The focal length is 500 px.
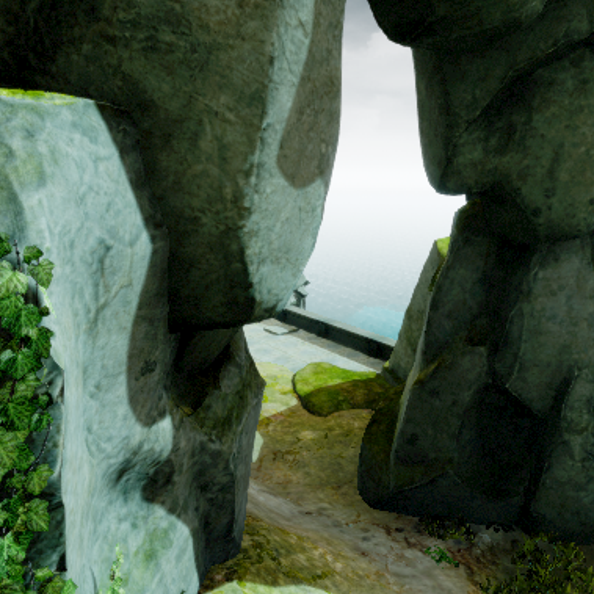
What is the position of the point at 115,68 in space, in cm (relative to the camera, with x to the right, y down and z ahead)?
(-119, -152, 344)

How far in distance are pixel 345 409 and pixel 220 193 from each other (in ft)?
43.5

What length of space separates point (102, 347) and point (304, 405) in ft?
43.3

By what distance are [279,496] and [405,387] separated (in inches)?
155

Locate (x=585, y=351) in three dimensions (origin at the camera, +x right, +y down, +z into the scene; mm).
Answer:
(5255, 999, 8725)

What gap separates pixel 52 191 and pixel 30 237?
34 centimetres

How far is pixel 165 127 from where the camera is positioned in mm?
3559

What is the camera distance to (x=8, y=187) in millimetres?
2496

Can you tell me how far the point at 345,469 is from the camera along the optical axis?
12.8m

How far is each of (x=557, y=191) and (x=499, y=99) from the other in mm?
1779

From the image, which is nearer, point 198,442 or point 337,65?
point 337,65

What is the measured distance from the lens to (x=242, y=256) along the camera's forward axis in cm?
396

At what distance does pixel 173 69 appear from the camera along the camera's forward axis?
136 inches

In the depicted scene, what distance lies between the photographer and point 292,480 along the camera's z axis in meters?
12.3

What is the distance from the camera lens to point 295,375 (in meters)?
18.5

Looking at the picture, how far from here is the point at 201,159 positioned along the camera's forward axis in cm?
363

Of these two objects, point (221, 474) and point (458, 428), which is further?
point (458, 428)

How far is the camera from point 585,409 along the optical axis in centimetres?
893

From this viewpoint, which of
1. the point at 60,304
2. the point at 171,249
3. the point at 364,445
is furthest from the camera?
the point at 364,445

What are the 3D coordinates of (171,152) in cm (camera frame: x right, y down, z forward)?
(-87, -101, 361)

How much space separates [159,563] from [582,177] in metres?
7.90

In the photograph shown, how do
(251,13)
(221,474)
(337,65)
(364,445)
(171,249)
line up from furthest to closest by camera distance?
1. (364,445)
2. (221,474)
3. (337,65)
4. (171,249)
5. (251,13)

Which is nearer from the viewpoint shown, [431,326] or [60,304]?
[60,304]
